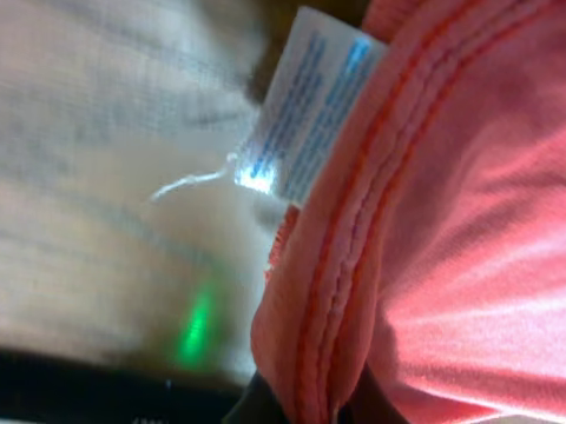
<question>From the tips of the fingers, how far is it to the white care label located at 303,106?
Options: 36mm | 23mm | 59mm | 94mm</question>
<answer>59mm</answer>
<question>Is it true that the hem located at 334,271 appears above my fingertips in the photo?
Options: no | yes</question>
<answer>yes</answer>
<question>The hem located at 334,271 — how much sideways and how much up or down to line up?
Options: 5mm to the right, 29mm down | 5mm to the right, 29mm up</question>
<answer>5mm to the right, 29mm up</answer>
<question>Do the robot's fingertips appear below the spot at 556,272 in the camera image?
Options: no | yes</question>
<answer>yes</answer>
